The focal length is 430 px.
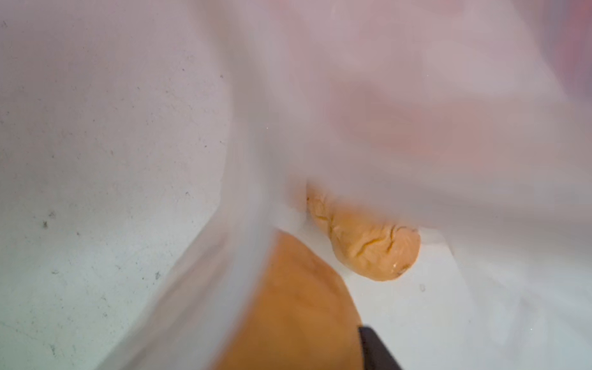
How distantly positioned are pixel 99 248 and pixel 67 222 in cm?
2.1

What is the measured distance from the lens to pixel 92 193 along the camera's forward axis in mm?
225

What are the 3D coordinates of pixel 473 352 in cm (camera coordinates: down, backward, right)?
(10.5, -33.7, 12.1)

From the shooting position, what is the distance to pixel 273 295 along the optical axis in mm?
79

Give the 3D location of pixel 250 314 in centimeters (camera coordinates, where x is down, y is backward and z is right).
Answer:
(2.0, -7.5, -0.8)

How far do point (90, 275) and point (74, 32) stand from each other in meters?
0.130

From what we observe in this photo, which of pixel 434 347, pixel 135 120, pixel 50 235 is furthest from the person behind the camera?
pixel 434 347

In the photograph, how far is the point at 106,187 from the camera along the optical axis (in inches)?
9.03

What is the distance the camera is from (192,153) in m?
0.257

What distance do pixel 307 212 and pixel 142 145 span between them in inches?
4.41

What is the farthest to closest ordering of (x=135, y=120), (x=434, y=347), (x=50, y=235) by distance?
(x=434, y=347)
(x=135, y=120)
(x=50, y=235)

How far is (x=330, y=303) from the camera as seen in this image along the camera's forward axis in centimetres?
8.4

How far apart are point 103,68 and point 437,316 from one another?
27.2 cm

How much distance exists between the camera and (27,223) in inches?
8.17

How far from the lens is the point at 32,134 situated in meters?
0.214

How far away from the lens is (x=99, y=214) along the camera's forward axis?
0.226m

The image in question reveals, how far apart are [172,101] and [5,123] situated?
0.092 metres

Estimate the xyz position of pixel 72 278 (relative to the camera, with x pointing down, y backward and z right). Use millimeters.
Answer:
(43, -215, -114)

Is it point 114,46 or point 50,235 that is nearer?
point 50,235

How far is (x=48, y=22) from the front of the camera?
0.741ft

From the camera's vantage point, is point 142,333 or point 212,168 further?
point 212,168

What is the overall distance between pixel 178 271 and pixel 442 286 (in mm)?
194
